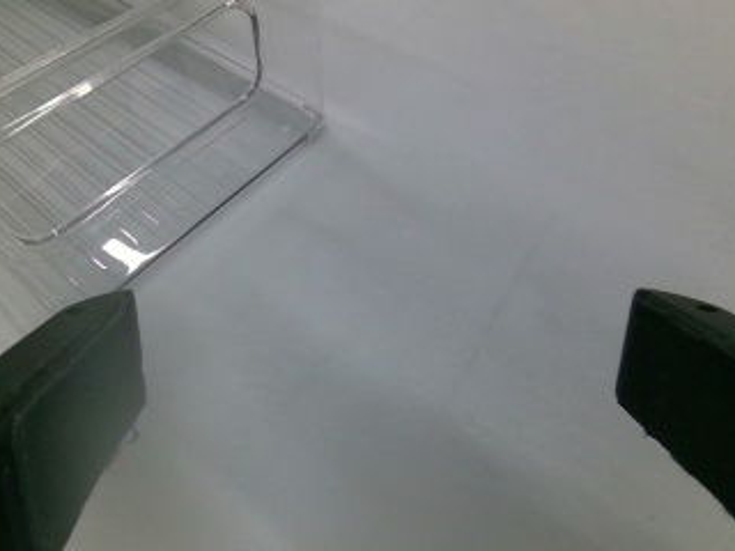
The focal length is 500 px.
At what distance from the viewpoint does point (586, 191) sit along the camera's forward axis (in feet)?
0.601

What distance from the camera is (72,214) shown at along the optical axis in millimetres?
169

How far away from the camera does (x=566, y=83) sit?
215 millimetres

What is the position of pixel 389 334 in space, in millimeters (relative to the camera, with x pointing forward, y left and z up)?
(151, -6, -18)

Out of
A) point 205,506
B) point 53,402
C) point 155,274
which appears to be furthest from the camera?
point 155,274

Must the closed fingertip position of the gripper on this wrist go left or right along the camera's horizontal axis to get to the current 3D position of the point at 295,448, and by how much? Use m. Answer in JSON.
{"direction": "left", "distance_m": 0.020}

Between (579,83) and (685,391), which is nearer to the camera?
(685,391)

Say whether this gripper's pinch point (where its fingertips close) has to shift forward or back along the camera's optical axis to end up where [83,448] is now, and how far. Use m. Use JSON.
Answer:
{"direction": "back", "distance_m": 0.044}

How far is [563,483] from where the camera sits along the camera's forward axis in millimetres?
131

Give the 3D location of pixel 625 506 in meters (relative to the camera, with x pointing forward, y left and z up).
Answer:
(0.129, -0.064, -0.058)

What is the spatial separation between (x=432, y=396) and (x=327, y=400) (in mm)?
30

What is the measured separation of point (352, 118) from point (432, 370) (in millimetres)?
108

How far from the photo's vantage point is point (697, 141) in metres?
0.199

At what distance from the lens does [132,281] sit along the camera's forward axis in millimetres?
157

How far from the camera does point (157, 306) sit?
0.152m

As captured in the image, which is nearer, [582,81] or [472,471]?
[472,471]

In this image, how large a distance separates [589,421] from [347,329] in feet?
0.233

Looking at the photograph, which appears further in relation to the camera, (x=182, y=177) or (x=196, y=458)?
(x=182, y=177)

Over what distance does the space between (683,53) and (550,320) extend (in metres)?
0.156

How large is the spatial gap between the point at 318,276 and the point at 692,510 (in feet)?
0.384

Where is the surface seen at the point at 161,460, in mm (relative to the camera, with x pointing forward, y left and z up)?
(129, 55, -49)

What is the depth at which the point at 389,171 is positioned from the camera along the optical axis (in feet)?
0.608

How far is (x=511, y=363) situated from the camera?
5.81 inches

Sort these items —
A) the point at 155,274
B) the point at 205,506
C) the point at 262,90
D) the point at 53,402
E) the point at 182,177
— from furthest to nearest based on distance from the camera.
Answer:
the point at 262,90 > the point at 182,177 > the point at 155,274 > the point at 205,506 > the point at 53,402

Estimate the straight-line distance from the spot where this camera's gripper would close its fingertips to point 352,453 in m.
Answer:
0.045

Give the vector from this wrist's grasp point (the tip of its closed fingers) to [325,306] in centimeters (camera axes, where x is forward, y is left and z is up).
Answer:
(4.2, 1.4, -0.3)
